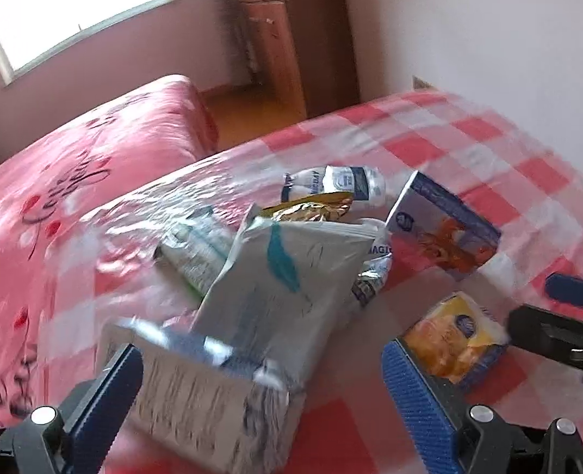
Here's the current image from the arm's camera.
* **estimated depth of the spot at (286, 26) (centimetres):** 129.0
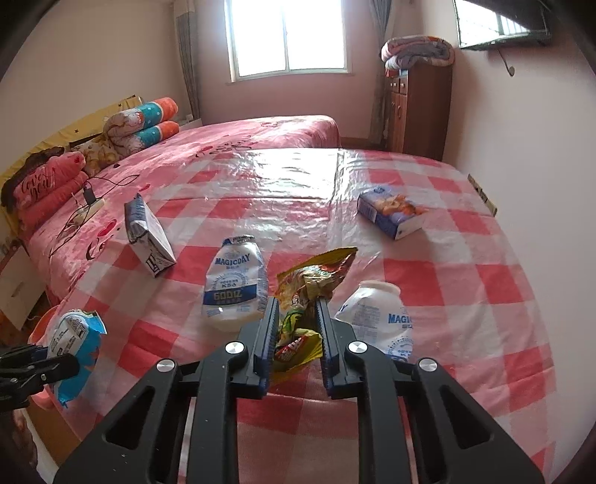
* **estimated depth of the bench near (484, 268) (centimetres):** 19.4
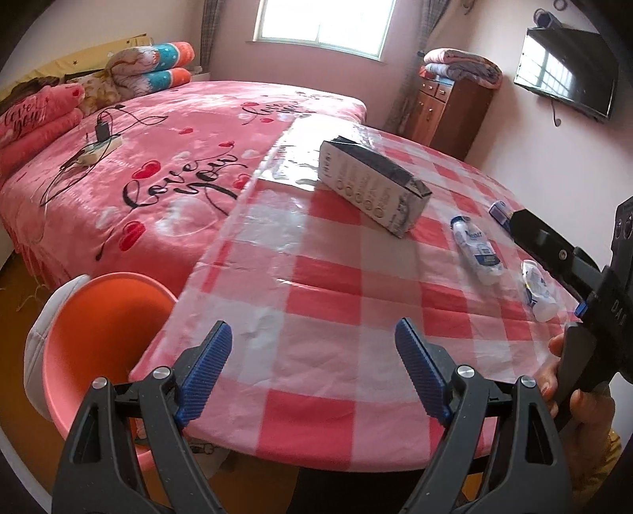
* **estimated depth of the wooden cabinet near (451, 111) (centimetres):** 120.0
